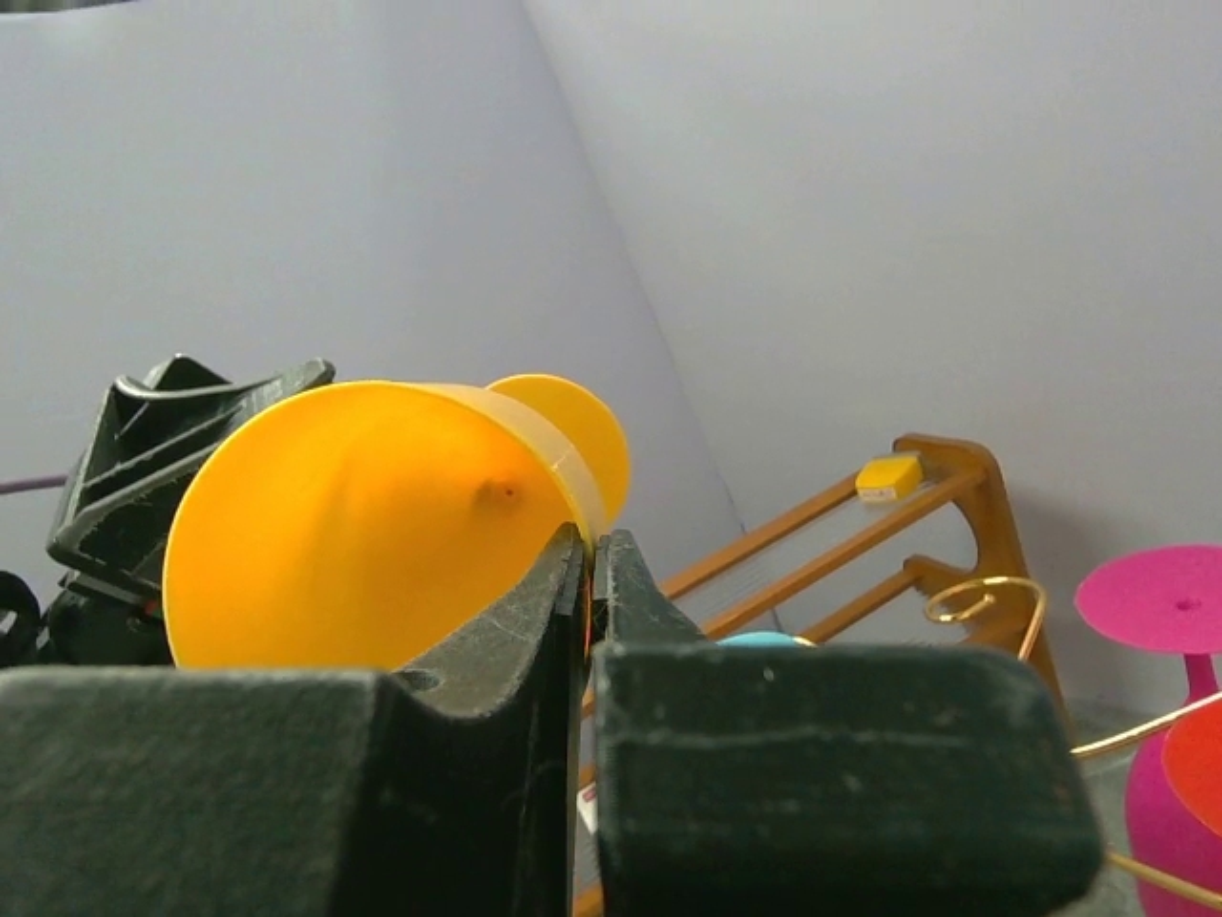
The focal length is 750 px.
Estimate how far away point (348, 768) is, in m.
0.03
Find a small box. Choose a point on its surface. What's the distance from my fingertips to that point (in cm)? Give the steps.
Where the fingertips would meet: at (609, 538), depth ≈ 14.9 cm
Small box: at (888, 478), depth ≈ 58.7 cm
Forward = object depth - fingertip depth = 58.7 - 14.9 = 43.8 cm
Right of the fingertips ≈ 20.9 cm
Down from the fingertips ≈ 0.3 cm
Straight-line distance = √(forward² + right² + down²) = √(43.8² + 20.9² + 0.3²) = 48.5 cm
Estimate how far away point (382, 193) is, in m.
0.71
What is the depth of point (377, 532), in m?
0.18
